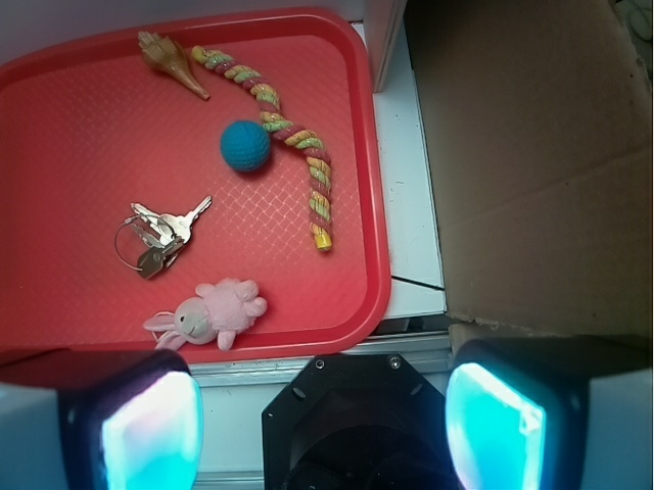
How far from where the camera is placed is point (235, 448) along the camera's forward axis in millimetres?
281

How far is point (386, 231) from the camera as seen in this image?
293 mm

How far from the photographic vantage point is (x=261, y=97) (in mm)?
288

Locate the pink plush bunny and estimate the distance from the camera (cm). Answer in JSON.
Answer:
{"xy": [215, 314], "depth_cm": 26.7}

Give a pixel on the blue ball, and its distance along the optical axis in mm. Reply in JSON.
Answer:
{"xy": [246, 145], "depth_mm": 265}

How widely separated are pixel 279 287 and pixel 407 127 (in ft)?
0.601

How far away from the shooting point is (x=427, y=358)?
0.282 m

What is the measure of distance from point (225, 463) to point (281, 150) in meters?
0.277

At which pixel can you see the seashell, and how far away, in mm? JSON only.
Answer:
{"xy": [172, 59], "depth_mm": 291}

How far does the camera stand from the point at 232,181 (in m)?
0.297

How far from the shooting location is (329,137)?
298mm

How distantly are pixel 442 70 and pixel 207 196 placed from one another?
0.214 meters

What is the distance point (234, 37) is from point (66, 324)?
307 millimetres

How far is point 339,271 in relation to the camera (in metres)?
0.288

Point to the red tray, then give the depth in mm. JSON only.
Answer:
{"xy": [61, 153], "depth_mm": 305}

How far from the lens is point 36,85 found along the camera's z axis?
12.26 inches

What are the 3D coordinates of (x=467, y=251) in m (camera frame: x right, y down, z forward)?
(0.111, 0.001, 0.236)

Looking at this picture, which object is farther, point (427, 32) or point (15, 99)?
point (15, 99)

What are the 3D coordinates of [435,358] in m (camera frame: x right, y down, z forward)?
(0.106, 0.092, 0.282)

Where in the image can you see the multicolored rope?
(296, 138)
